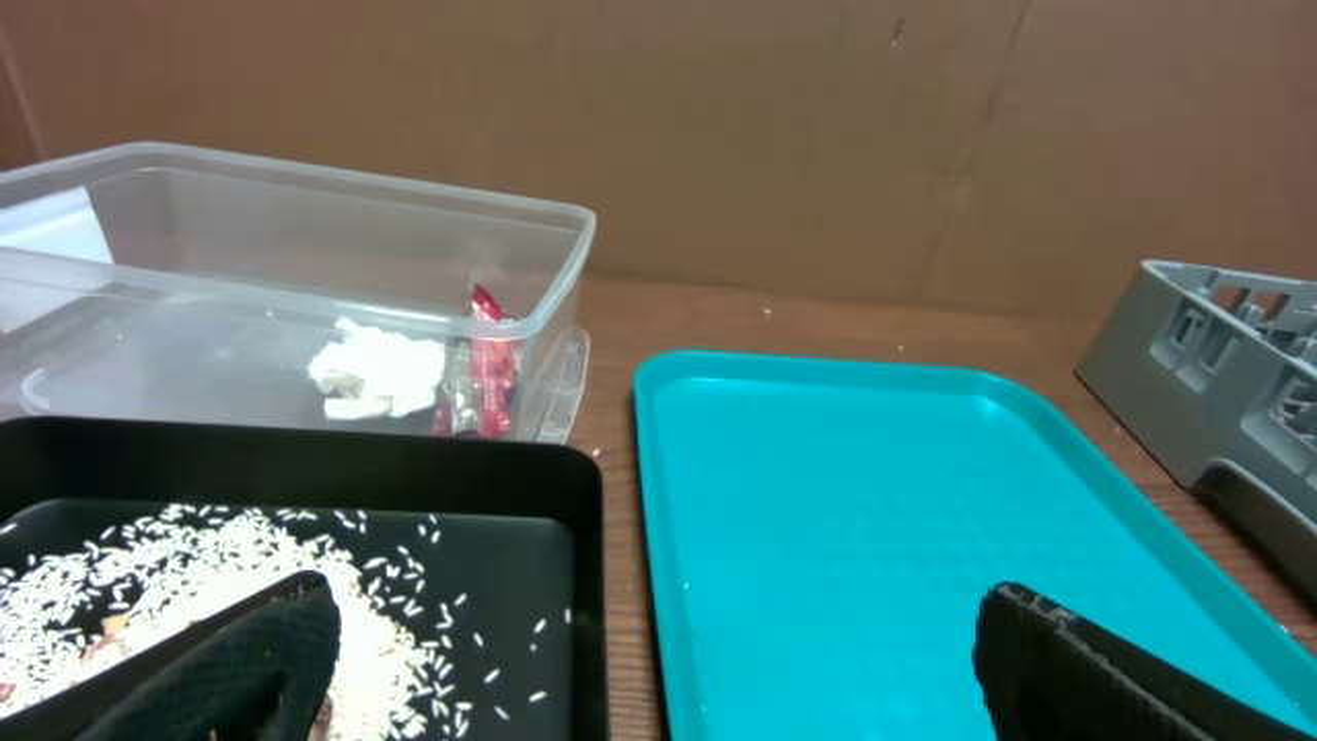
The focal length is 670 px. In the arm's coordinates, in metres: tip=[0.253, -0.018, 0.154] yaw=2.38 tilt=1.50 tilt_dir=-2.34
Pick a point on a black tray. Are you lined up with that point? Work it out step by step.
Black tray: at (515, 495)
Where the gripper would land, going straight down: below the image
Offset right in the image ≈ -0.050 m
Offset up in the image ≈ 0.187 m
Image right, in the arm's axes = (cos(yaw), sin(yaw)) = (cos(2.38), sin(2.38)) = (-0.724, 0.690)
Image up, in the arm's axes = (-sin(yaw), cos(yaw)) = (-0.690, -0.724)
Move = offset right * image right + offset up * image up = -0.050 * (-0.724, 0.690) + 0.187 * (-0.690, -0.724) = (-0.093, -0.170) m
New position = tip + move = (0.253, -0.018) + (-0.093, -0.170) = (0.160, -0.188) m
Length of the move = sqrt((-0.093)^2 + (-0.170)^2) = 0.194 m
Lined up (within 0.02 m)? 0.194 >= 0.02, so no
